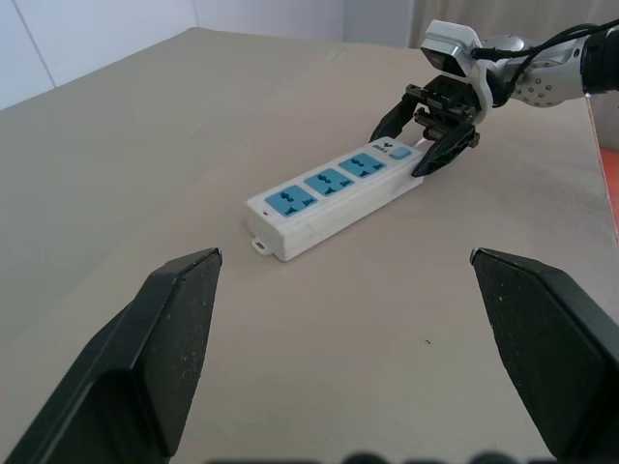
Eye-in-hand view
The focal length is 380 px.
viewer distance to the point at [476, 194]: 35.7 cm
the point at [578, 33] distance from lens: 32.5 cm
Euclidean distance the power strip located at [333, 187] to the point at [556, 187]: 21.9 cm
